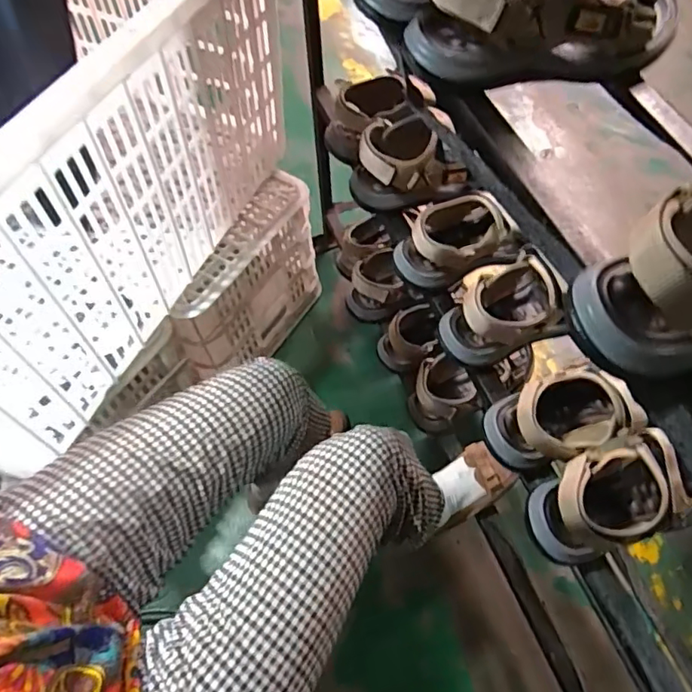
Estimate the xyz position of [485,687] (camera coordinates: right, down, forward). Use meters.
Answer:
(0.217, 0.522, 0.806)

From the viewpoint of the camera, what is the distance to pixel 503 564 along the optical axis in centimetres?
85.2

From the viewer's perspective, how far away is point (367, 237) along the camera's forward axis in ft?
3.719

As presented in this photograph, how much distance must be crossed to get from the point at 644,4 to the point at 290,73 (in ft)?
4.226

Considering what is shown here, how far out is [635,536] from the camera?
0.514 m

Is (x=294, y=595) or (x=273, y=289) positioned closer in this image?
(x=294, y=595)

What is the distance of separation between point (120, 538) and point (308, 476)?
16.3 cm

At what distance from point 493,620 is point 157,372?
26.15 inches

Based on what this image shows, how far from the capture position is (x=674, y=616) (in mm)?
903

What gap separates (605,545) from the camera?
53.2 centimetres

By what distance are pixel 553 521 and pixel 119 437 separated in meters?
0.445

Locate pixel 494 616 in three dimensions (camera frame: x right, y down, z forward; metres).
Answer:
(0.248, 0.444, 0.866)

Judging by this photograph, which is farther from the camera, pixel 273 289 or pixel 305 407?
pixel 273 289

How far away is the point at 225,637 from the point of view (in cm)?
41.5

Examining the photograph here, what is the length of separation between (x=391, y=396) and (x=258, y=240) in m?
0.421

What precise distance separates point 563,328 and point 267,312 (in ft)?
1.928

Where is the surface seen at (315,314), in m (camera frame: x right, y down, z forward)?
(-0.060, -0.069, 1.235)

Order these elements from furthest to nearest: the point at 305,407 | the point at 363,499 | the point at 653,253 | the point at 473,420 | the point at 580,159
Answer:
the point at 580,159, the point at 473,420, the point at 305,407, the point at 363,499, the point at 653,253

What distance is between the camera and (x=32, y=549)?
0.448 meters

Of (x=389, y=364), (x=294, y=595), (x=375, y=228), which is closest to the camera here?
(x=294, y=595)

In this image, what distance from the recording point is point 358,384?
3.830 feet

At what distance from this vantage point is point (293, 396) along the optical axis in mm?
609

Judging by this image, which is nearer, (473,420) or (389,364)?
(473,420)
